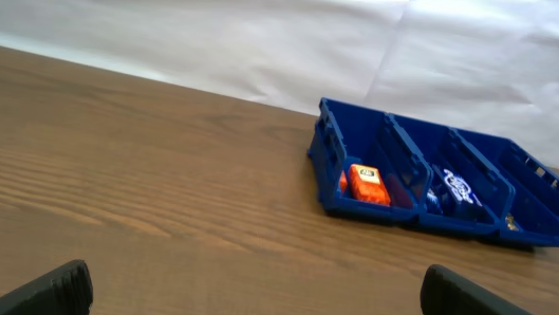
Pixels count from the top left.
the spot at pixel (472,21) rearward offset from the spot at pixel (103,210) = 240 millimeters.
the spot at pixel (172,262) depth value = 288 millimeters.
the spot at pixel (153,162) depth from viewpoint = 396 millimeters.
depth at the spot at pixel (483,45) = 573 millimeters.
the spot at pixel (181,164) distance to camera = 409 millimeters.
